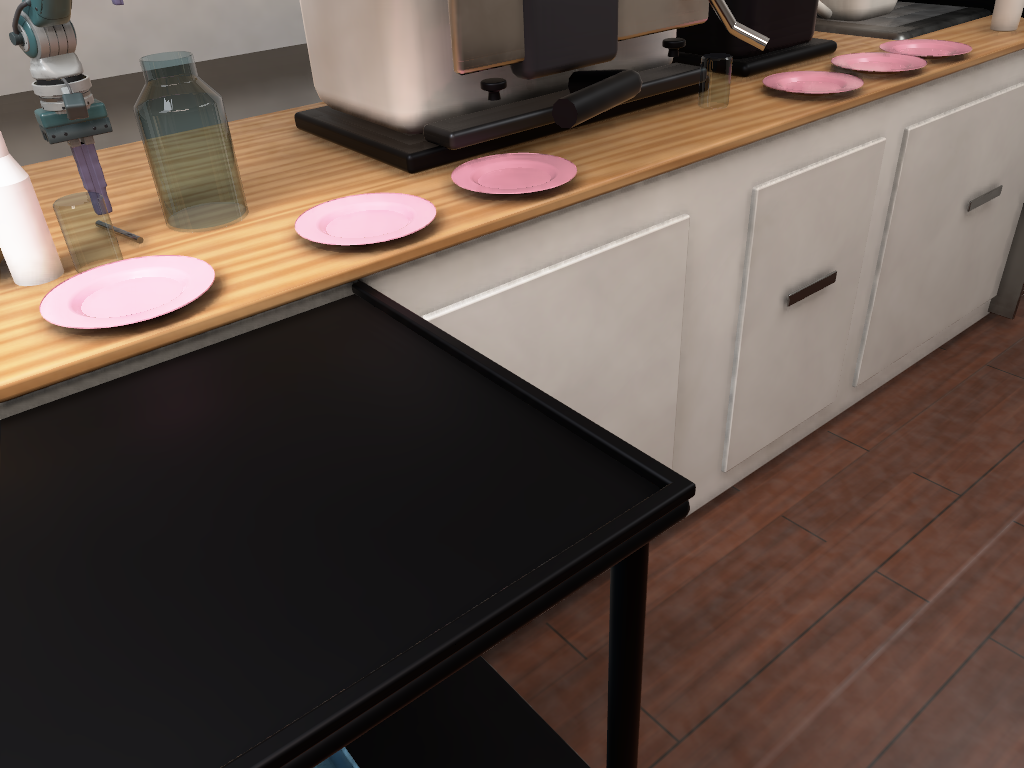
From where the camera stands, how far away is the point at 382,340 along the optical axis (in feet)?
3.250

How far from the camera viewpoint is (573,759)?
3.502 ft

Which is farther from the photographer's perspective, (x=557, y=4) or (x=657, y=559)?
(x=657, y=559)

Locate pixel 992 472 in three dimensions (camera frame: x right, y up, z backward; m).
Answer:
(1.190, -0.219, -2.029)

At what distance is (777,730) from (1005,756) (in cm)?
37.5

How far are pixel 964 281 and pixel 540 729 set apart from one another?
1.999m

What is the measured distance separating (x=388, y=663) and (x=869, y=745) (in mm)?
1200

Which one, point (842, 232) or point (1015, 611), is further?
point (842, 232)

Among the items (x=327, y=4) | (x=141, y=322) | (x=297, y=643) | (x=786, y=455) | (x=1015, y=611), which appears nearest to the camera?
(x=297, y=643)

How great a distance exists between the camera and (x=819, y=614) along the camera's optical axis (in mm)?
1680

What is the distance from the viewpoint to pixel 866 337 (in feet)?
7.043

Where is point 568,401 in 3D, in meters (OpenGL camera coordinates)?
(0.101, -0.031, -1.466)

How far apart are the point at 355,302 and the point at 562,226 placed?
389 millimetres

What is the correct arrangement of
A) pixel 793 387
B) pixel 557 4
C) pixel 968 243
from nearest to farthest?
1. pixel 557 4
2. pixel 793 387
3. pixel 968 243

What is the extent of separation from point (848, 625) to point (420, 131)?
126.9 centimetres

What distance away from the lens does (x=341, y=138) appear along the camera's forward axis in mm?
1503

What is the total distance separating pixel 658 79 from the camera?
1585 mm

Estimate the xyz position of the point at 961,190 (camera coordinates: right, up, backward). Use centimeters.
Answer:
(118.4, 51.0, -215.8)

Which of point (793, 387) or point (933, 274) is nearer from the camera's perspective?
point (793, 387)

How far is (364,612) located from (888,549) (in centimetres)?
154.2

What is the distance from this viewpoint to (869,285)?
2064 millimetres

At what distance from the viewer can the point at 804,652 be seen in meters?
1.602

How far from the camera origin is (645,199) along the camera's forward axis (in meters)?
1.402
